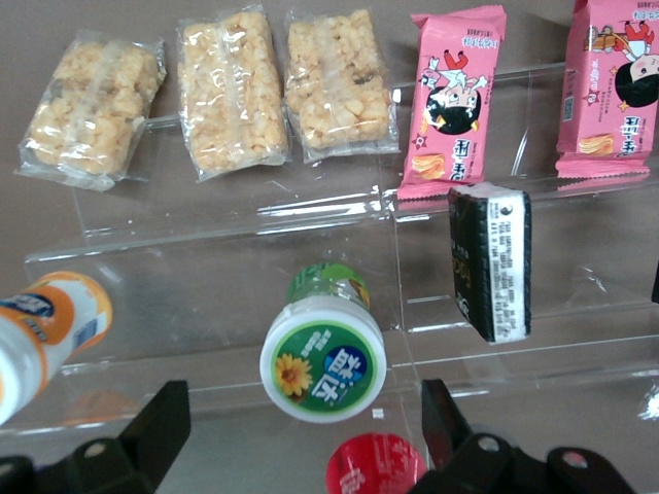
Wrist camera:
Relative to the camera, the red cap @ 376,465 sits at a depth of 17.9 centimeters.
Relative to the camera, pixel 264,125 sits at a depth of 26.1 centimeters.
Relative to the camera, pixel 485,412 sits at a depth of 34.7 centimeters.
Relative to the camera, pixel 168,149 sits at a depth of 31.2 centimeters.
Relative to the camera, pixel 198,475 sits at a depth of 31.8 centimeters.
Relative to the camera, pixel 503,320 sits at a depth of 19.4 centimeters.
